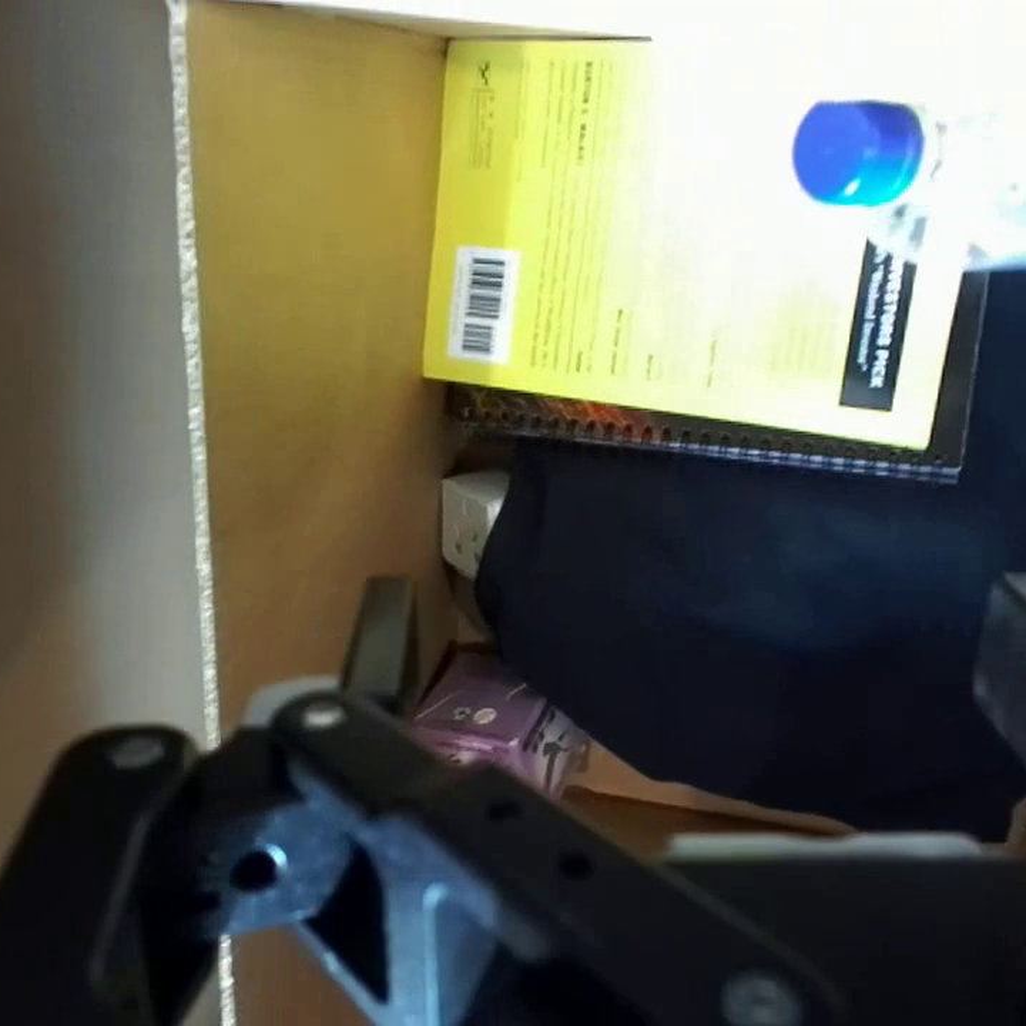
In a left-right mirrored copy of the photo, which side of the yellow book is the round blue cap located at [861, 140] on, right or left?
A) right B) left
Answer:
B
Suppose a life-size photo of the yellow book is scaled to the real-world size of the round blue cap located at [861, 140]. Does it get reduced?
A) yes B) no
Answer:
A
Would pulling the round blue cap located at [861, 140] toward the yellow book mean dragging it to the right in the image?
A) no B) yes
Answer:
A
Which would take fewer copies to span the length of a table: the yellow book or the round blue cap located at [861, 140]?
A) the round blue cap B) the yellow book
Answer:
B
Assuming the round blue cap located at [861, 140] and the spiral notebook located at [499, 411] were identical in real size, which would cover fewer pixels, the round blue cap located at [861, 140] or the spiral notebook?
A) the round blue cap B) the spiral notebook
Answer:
B
